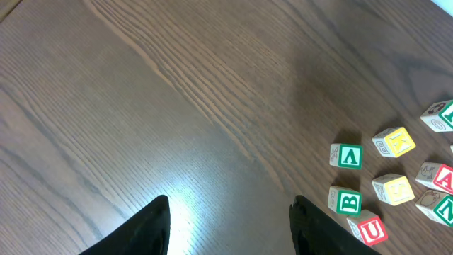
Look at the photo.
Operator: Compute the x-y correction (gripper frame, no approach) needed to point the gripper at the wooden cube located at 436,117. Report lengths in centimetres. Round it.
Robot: Right: 27 cm, then down: 5 cm.
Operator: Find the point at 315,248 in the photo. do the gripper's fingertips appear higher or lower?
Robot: Higher.
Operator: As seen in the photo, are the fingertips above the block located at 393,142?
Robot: No.
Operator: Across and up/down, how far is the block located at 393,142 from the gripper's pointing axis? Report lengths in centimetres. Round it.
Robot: Right: 21 cm, then down: 7 cm.
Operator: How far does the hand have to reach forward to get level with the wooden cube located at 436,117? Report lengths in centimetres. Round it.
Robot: 20 cm.
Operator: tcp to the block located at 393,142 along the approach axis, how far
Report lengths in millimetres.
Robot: 185 mm.
